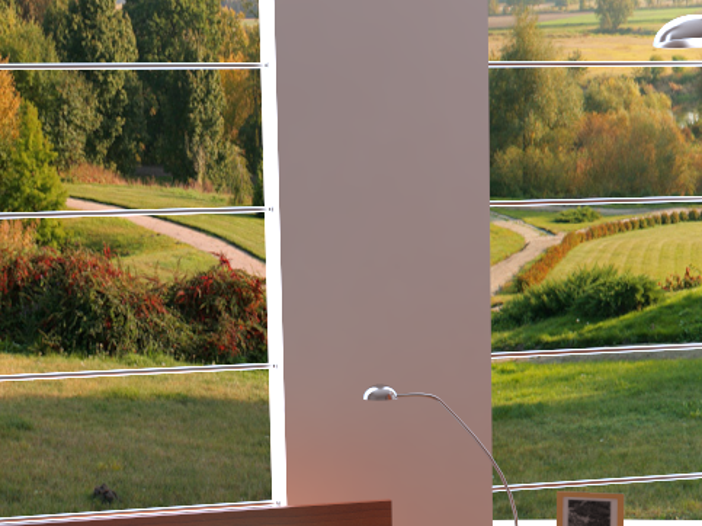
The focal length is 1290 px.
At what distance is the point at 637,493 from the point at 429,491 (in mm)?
2297

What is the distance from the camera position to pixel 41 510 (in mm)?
4911

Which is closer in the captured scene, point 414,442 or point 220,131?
point 414,442

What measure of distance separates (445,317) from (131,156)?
2.23 m

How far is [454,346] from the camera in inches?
122

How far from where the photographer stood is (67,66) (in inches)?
116

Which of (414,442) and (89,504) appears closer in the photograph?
(414,442)

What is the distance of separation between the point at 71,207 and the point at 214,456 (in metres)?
1.13

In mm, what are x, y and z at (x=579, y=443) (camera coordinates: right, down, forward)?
(907, 723, 5168)

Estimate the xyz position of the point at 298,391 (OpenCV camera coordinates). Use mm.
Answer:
(-123, 303, 3019)

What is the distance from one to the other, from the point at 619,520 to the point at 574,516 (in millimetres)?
88

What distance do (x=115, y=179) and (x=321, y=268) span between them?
2.14m

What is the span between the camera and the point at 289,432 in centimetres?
302

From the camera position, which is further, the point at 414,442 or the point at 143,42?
the point at 143,42

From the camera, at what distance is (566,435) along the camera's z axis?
517 centimetres

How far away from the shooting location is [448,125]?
3.09 metres

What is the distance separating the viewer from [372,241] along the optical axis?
3054mm

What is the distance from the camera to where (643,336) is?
5.14m

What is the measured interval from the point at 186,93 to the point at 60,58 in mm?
497

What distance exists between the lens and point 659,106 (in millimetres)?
5113

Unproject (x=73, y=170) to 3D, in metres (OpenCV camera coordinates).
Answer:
(-1.06, -0.35, 4.92)
